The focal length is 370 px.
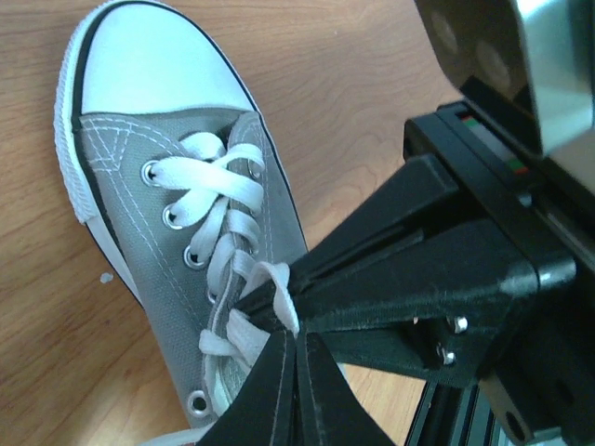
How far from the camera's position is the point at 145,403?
0.139 m

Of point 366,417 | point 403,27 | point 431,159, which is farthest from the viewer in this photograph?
point 403,27

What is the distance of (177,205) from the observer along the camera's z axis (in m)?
0.126

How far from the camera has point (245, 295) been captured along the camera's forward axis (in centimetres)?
12.6

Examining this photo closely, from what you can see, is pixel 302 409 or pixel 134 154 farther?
pixel 134 154

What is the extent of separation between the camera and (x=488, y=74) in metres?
0.075

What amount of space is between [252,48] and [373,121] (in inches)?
5.06

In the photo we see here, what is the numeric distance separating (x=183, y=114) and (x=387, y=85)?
0.282 m

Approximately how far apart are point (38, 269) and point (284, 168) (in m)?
0.142

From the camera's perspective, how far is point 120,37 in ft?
0.447

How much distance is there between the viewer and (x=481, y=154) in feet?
0.360

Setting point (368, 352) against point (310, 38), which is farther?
point (310, 38)

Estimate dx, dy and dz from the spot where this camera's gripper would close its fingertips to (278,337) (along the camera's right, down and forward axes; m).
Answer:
(-0.004, -0.008, -0.009)

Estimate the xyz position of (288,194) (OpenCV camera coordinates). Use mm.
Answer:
(-3, -15, 179)

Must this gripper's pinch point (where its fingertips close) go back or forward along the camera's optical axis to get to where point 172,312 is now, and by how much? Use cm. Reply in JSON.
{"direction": "forward", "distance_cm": 2.8}

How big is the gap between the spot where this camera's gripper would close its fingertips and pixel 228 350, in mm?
31

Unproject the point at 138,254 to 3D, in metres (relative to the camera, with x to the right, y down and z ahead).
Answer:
(-0.053, 0.010, 0.124)

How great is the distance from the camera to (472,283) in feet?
0.282

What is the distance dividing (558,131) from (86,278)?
0.153 m

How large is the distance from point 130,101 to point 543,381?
162 mm

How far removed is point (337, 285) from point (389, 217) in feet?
0.085

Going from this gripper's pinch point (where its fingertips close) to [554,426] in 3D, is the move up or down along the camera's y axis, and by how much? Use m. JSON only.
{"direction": "down", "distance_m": 0.023}

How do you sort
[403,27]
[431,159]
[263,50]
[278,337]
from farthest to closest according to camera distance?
1. [403,27]
2. [263,50]
3. [431,159]
4. [278,337]

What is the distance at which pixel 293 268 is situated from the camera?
116 mm

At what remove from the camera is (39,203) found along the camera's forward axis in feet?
0.448

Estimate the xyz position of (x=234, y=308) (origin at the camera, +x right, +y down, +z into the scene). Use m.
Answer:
(-0.019, 0.027, 0.119)

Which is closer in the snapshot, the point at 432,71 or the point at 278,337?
the point at 278,337
